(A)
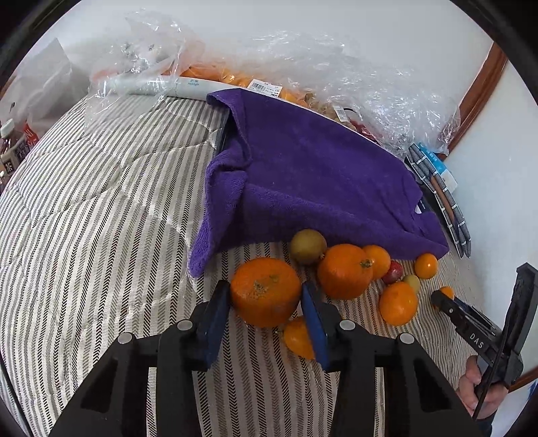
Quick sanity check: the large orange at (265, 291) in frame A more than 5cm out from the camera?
Yep
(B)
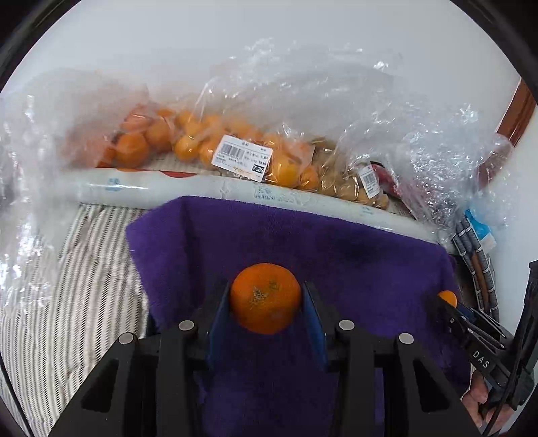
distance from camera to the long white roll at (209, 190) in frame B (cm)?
The long white roll at (209, 190) in frame B sits about 15.2cm away.
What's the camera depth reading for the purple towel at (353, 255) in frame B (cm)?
Its depth is about 17.8cm.
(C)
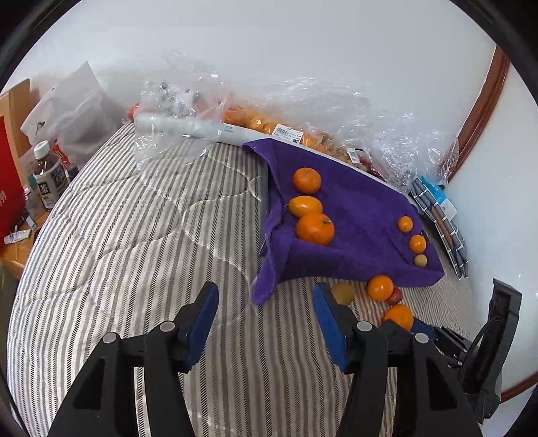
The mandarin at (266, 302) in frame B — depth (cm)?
Approximately 10.2cm.
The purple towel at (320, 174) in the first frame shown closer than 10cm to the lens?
Nope
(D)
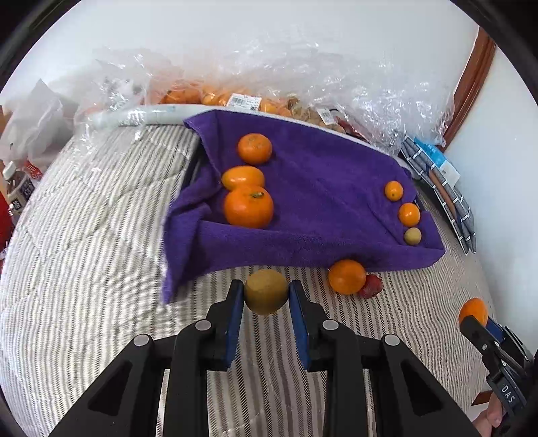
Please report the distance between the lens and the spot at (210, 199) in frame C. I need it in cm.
Around 23.6cm.
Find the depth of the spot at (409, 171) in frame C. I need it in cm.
The spot at (409, 171) in frame C sits about 37.9cm away.
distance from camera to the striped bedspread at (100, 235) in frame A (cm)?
Maybe 11.0cm.
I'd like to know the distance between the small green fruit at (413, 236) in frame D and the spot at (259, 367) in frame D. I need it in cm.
23.5cm
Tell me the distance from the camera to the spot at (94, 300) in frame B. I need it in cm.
It's about 11.1cm away.
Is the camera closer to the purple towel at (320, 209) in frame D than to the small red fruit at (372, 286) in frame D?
Nope
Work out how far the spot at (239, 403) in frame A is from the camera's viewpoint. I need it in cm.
It's roughly 8.6cm from the lens.
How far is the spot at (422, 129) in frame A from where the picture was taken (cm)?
Looks like 29.0cm.
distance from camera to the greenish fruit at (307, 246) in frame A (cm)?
Roughly 14.2cm from the viewpoint.
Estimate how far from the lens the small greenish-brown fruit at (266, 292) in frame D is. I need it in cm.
Somewhere near 10.9cm.
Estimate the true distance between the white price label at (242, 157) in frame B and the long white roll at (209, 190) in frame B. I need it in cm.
Looks like 6.7cm.
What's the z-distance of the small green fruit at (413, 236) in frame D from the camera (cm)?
Roughly 21.8cm from the viewpoint.
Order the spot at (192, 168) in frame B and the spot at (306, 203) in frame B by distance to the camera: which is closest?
The spot at (306, 203) in frame B is closest.
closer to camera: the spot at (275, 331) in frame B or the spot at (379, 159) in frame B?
That's the spot at (275, 331) in frame B.
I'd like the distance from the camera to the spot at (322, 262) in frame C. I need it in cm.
19.5cm, roughly.
